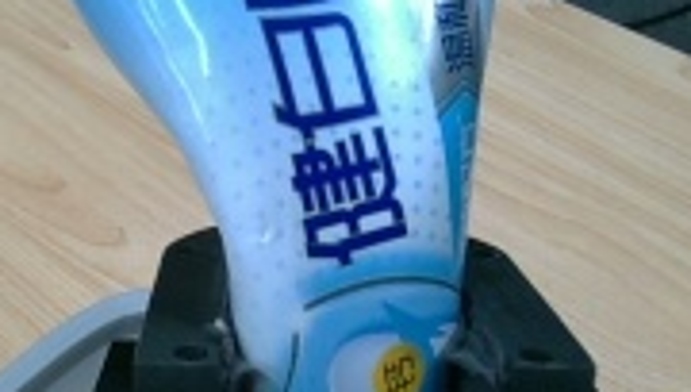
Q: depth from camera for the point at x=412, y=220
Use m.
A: 0.08 meters
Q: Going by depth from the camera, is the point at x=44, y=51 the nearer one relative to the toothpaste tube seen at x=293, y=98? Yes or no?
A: No
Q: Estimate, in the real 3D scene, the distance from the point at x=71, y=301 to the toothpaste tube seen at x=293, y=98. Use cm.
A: 24 centimeters
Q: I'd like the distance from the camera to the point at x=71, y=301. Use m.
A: 0.30 meters
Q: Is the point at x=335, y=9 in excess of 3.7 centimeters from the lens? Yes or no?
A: Yes
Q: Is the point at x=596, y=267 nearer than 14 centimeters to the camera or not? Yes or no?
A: No
